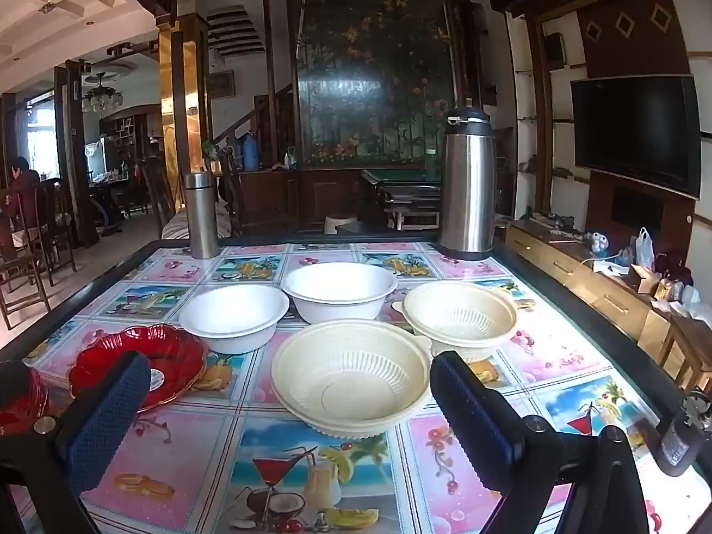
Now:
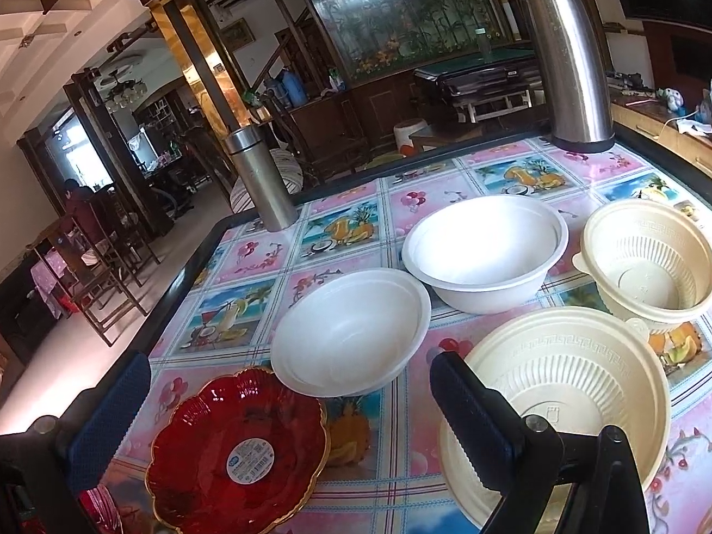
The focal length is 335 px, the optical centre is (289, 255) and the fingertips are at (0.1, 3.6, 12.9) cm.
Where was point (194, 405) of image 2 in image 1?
[113, 339]
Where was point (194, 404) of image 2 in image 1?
[113, 338]
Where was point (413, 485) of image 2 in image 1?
[253, 406]
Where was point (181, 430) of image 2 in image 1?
[100, 351]
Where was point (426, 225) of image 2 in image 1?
[304, 268]
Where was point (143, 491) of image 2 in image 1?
[56, 391]
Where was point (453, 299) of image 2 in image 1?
[303, 310]
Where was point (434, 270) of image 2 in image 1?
[297, 290]
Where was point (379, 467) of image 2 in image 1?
[233, 394]
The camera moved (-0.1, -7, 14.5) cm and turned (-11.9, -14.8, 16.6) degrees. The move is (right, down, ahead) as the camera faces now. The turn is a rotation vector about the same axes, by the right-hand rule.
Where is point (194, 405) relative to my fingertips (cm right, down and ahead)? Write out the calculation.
Same point in image 1: (113, 339)
Lens distortion: large, but it has little effect on this depth
With the camera's turn undone = (113, 339) rotated by (11.9, 14.8, -16.6) degrees = (233, 294)
Disparity in y = 294 − 405 = -111 px
Pixels from centre = 294 − 255 = 39 px
Depth = (focal length × move down − pixels from centre × move ahead) ÷ disparity = (335 × (-7) − 39 × 14.5) ÷ (-111) = (-2345 − 565.5) ÷ (-111) = -2910.5 ÷ (-111) = 26.2 cm
Right of the camera ≈ -8.2 cm
Down from the camera ≈ 13.0 cm
From the fingertips = (right, down, depth) − fingertips = (-8.2, 13.0, 26.2) − (0.1, 3.6, 12.9) = (-8.3, 9.4, 13.3) cm
Between the fingers? no
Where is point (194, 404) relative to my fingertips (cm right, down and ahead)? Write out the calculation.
Same point in image 1: (113, 338)
Lens distortion: large, but it has little effect on this depth
With the camera's turn undone = (113, 338) rotated by (11.9, 14.8, -16.6) degrees = (233, 293)
Disparity in y = 293 − 404 = -111 px
Pixels from centre = 293 − 255 = 38 px
Depth = (focal length × move down − pixels from centre × move ahead) ÷ disparity = (335 × (-7) − 38 × 14.5) ÷ (-111) = (-2345 − 551) ÷ (-111) = -2896 ÷ (-111) = 26.1 cm
Right of the camera ≈ -8.2 cm
Down from the camera ≈ 12.8 cm
From the fingertips = (right, down, depth) − fingertips = (-8.2, 12.8, 26.1) − (0.1, 3.6, 12.9) = (-8.3, 9.2, 13.2) cm
Between the fingers? no
